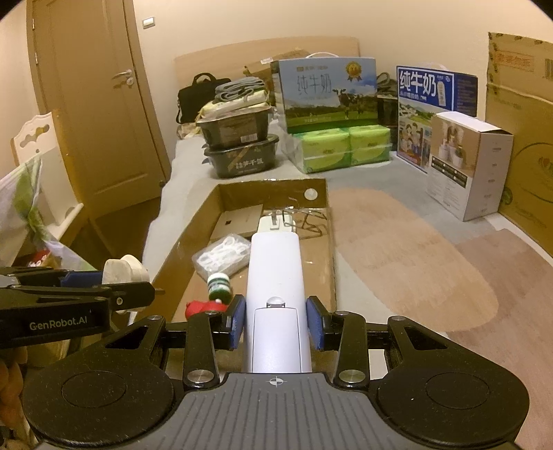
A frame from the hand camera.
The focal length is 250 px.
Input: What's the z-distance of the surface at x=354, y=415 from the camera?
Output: 4.4 centimetres
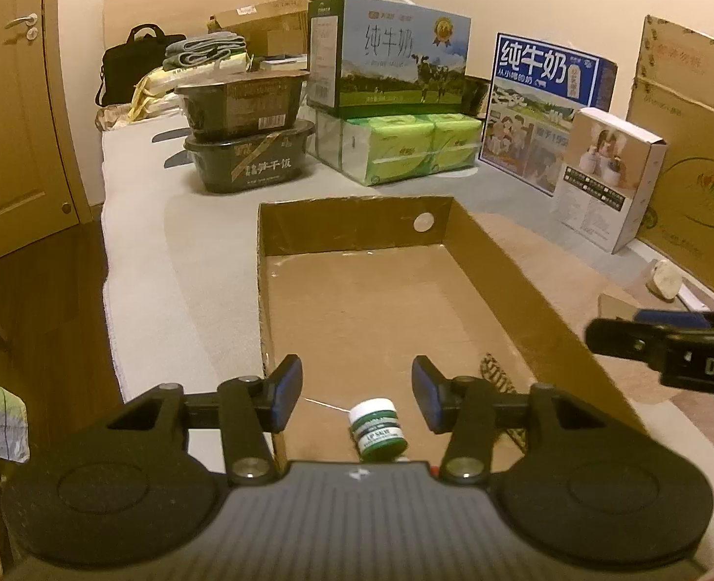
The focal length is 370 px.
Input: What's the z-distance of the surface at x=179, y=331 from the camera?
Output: 30.1 centimetres
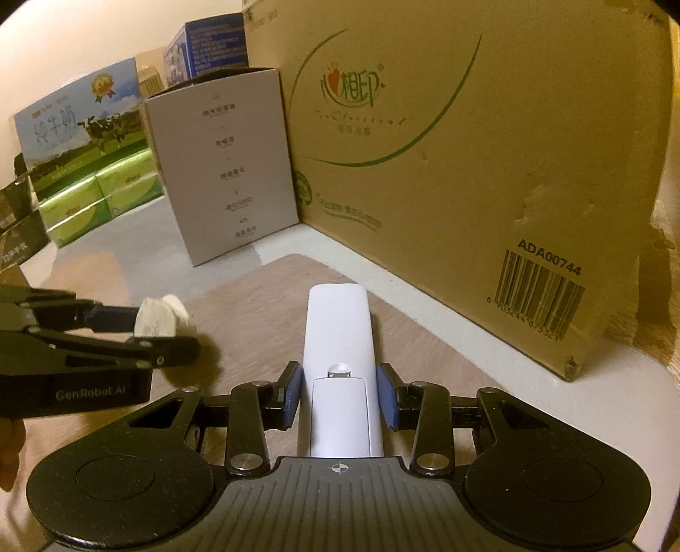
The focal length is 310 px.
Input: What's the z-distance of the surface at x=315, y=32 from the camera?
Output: 18.9 centimetres
